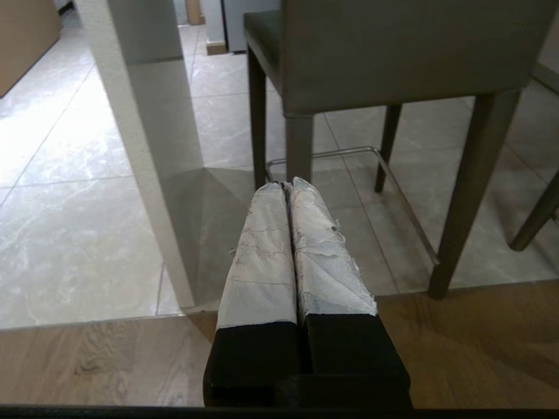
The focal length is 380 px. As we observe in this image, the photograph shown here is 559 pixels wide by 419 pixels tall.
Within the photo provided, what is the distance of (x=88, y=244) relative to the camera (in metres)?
1.05

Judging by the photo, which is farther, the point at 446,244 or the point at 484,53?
the point at 446,244

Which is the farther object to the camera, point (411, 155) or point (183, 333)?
point (411, 155)

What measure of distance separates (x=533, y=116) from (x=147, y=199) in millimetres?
1515

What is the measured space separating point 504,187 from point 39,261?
4.577 ft

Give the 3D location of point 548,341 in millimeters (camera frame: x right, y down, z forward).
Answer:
(573, 283, 838)

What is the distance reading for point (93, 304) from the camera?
90.2 cm

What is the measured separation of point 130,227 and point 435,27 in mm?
928

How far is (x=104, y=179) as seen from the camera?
50.38 inches

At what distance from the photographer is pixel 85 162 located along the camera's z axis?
1355 millimetres

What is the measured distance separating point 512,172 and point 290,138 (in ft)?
3.32

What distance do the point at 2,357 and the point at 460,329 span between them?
3.397 ft

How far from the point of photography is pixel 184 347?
0.82 metres

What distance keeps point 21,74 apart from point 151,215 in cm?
190.8

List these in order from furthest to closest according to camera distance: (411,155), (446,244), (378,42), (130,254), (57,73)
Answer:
(57,73) > (411,155) > (130,254) > (446,244) > (378,42)

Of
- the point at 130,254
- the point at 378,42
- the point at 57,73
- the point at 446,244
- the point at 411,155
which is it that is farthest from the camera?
the point at 57,73

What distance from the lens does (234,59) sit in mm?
2065

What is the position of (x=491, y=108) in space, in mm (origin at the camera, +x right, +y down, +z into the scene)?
(327, -156, 608)

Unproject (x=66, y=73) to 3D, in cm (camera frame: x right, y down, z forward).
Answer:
(-116.0, -74.1, 197.8)

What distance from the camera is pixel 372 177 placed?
1264 millimetres

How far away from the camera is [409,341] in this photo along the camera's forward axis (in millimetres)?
839

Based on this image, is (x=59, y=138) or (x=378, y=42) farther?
(x=59, y=138)

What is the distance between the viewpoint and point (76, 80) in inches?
75.12
